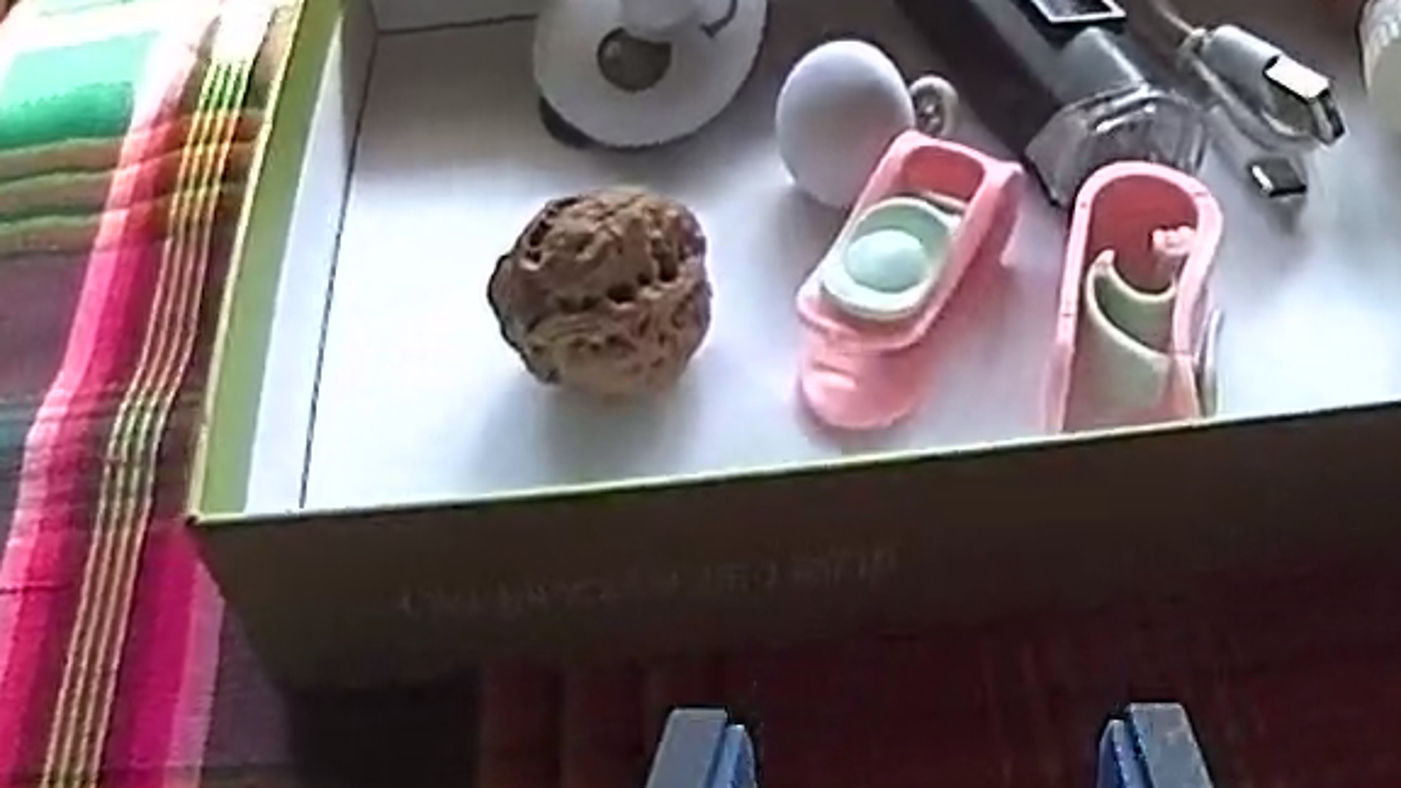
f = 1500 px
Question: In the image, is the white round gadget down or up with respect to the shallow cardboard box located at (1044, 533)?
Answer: up

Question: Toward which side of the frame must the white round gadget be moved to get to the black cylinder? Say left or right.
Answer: right

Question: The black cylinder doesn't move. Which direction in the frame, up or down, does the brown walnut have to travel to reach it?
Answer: up

